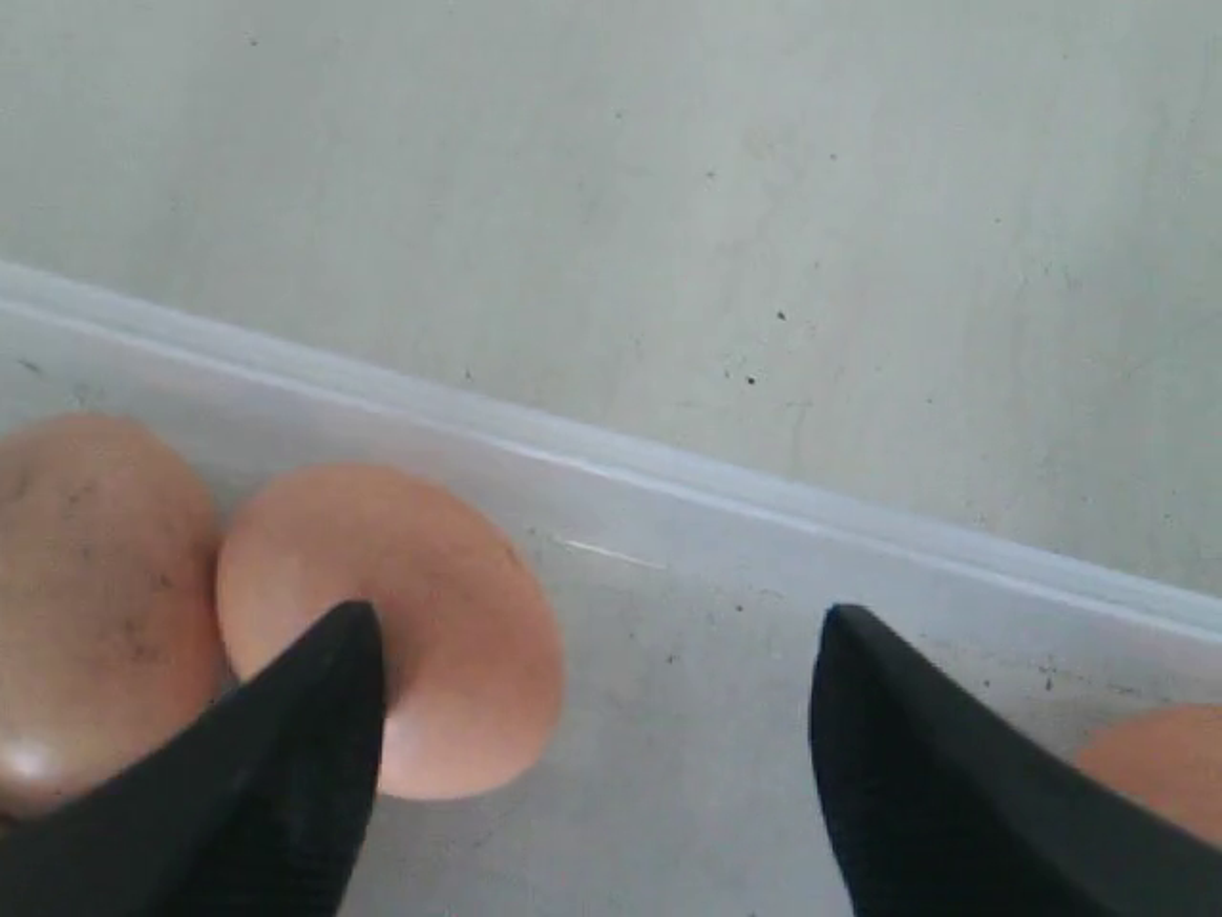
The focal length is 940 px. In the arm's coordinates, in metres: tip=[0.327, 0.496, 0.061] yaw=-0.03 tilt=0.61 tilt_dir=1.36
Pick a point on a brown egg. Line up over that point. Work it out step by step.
Brown egg: at (422, 621)
Going straight down, the gripper lands at: (578, 667)
Error right in the picture ~ -0.024 m
Error up in the picture ~ 0.006 m
Picture right, in the arm's axes = (cos(yaw), sin(yaw)) = (cos(-0.03), sin(-0.03)) = (1.000, -0.030)
Picture up, in the arm's axes = (-sin(yaw), cos(yaw)) = (0.030, 1.000)
Move = error right * picture right + error up * picture up = -0.024 * (1.000, -0.030) + 0.006 * (0.030, 1.000) = (-0.024, 0.007) m
Goal = tip + move = (0.327, 0.496) + (-0.024, 0.007) = (0.303, 0.503) m
Distance to move = sqrt((-0.024)**2 + 0.007**2) = 0.025 m
Lined up before moving (within 0.02 m)? 0.025 >= 0.02, so no
